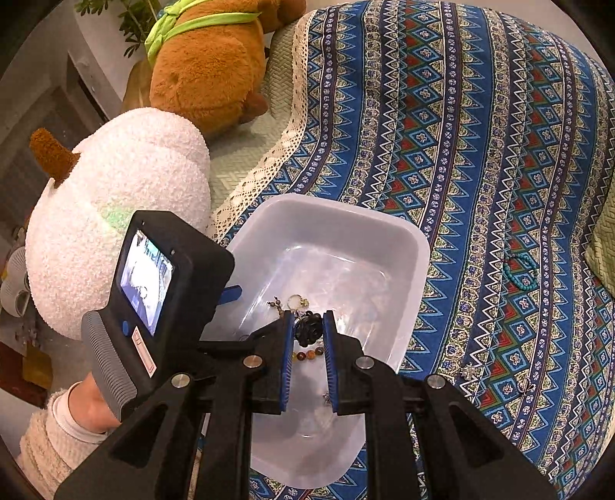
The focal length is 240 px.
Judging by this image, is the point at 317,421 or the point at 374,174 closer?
the point at 317,421

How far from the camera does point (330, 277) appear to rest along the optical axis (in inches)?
12.07

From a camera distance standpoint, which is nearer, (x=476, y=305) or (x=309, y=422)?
(x=309, y=422)

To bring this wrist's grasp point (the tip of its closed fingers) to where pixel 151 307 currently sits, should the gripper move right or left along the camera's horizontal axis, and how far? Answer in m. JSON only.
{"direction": "left", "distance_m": 0.080}

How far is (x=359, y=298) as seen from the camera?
0.928 feet

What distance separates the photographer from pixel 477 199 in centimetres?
29.1

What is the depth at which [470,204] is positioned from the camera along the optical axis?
29.7cm

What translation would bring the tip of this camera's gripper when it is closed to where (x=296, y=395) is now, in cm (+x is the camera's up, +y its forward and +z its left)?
(-11.8, 10.2, 1.2)

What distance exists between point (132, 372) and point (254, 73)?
1.403ft

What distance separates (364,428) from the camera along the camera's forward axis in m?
0.147

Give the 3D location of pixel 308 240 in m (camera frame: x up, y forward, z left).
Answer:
(0.022, 0.333, -0.003)

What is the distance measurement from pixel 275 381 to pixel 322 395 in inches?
7.52

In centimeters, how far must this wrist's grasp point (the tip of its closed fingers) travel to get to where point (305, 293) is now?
17.1

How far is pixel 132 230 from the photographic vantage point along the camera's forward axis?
0.126 metres

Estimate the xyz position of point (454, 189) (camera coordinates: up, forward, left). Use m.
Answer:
(0.105, 0.306, -0.232)

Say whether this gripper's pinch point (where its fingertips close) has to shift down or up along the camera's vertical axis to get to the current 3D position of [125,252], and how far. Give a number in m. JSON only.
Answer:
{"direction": "up", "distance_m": 0.039}

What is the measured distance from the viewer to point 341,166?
1.266ft

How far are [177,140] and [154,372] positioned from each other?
242mm

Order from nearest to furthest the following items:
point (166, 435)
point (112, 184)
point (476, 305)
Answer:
point (166, 435) < point (112, 184) < point (476, 305)

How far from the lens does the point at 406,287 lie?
0.721 ft

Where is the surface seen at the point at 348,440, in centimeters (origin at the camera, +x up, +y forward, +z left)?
(-14.6, 14.3, -3.3)

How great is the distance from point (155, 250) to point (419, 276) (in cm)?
21.7

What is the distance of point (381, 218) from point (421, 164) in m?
0.159

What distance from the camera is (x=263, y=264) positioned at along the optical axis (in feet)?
1.034

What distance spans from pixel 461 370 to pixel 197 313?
262 mm

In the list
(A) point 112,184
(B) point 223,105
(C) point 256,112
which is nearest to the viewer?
(A) point 112,184

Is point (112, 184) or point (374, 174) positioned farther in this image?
point (374, 174)
